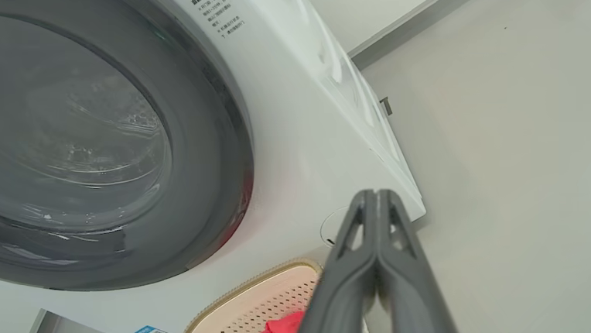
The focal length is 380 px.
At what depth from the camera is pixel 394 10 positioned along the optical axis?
98.2cm

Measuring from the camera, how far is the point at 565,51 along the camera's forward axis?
63.8cm

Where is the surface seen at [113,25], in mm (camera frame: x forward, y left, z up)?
(365, 160, 125)

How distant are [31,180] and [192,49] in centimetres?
35.1

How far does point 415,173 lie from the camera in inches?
27.13

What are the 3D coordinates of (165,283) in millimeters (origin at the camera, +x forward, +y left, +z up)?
(628, 198, -182)

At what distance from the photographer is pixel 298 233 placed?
57.9cm

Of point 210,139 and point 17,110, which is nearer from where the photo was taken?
point 210,139

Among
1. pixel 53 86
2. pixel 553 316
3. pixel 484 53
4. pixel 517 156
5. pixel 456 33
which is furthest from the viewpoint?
pixel 456 33

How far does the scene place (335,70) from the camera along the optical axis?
547mm

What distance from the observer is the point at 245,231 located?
571mm

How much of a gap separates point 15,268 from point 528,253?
0.68m

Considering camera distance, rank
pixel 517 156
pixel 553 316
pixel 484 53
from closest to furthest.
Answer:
pixel 553 316 → pixel 517 156 → pixel 484 53

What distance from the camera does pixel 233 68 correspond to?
1.372 feet

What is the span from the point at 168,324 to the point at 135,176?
302 mm

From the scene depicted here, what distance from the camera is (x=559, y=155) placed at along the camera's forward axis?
0.52 meters

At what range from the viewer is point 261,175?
508mm

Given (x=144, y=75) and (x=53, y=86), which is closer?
(x=144, y=75)

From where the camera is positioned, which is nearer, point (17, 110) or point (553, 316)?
point (553, 316)

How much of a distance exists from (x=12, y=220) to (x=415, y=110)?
708mm

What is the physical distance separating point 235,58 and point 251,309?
38.2 centimetres

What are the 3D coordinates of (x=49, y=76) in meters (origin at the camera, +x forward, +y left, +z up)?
(0.468, 0.273, 0.101)

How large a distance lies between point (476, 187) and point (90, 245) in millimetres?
567
